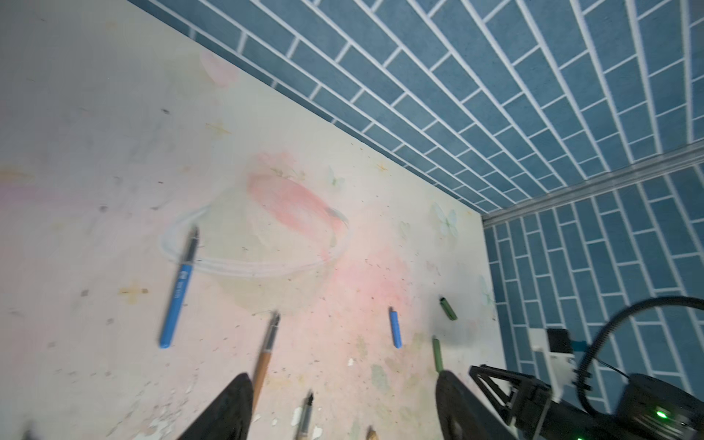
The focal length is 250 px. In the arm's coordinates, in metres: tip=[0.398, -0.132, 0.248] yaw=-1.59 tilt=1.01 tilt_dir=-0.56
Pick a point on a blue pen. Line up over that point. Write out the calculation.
Blue pen: at (187, 266)
Where the gripper would land: (199, 354)
Error right in the picture ~ -0.029 m
Error up in the picture ~ 0.085 m
Picture right, in the arm's axes = (cos(yaw), sin(yaw)) = (cos(-1.59), sin(-1.59)) = (-0.019, -1.000)
Picture up, in the arm's axes = (-sin(yaw), cos(yaw)) = (1.000, -0.019)
Move = error right * picture right + error up * picture up = -0.029 * (-0.019, -1.000) + 0.085 * (1.000, -0.019) = (0.086, 0.027) m
Target = tip + move = (0.398, -0.132) + (0.086, 0.027) = (0.484, -0.105) m
Distance to move = sqrt(0.086**2 + 0.027**2) = 0.090 m
Already lined up (within 0.02 m)? 0.090 >= 0.02, so no
